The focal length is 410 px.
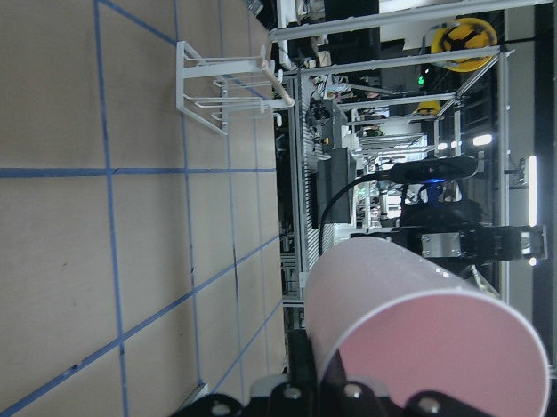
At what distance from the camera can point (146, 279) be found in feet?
2.201

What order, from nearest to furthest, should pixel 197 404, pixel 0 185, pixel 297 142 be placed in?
pixel 197 404 < pixel 0 185 < pixel 297 142

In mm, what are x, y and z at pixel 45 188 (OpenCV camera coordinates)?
(-268, -23, 474)

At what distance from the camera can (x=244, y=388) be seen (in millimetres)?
1123

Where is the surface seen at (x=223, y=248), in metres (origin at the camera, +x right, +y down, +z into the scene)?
(-0.134, 0.098, 1.011)

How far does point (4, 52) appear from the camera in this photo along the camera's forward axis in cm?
42.5

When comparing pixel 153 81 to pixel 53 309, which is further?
pixel 153 81

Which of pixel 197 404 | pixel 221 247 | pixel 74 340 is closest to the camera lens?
pixel 197 404

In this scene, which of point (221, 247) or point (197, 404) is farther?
point (221, 247)

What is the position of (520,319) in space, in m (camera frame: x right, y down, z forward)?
(0.087, 0.040, 0.147)

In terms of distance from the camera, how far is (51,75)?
487 mm

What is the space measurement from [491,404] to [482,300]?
0.157ft

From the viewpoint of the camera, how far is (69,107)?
0.515 meters

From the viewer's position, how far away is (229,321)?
1.029 meters

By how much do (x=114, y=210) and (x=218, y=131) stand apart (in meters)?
0.437

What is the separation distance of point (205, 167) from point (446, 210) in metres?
0.629

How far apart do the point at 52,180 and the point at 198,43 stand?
0.542m

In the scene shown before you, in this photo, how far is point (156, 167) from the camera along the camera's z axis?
71.4 cm

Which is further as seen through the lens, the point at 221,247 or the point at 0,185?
the point at 221,247

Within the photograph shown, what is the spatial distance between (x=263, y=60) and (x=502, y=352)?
70.4 cm

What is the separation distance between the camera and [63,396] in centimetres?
48.8

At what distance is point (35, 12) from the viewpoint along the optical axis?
0.464m

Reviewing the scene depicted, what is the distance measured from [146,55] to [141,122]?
0.387ft
